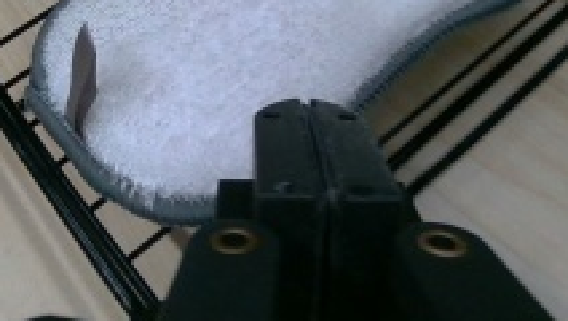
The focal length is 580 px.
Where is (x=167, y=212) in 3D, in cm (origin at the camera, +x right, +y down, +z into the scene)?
(-2.5, 1.1, 12.5)

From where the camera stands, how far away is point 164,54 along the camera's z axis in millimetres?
149

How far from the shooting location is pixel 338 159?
8.5cm

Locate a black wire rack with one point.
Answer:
(1, 97)

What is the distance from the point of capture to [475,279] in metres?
0.065

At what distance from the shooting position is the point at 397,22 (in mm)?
151

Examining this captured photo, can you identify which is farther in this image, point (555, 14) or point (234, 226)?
point (555, 14)

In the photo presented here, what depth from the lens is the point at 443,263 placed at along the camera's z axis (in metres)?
0.068

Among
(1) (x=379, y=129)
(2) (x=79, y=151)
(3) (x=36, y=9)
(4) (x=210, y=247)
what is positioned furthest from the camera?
(3) (x=36, y=9)

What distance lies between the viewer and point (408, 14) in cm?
15.2

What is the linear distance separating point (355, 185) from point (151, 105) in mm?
80

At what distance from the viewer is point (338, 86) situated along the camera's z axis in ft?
0.447

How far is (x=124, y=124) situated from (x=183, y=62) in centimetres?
2.2

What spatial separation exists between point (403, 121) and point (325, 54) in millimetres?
57

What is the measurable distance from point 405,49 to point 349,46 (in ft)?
0.048

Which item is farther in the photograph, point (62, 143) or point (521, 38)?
point (521, 38)

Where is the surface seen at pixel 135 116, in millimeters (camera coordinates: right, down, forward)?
(-37, -11, 143)

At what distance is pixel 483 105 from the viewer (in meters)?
0.194
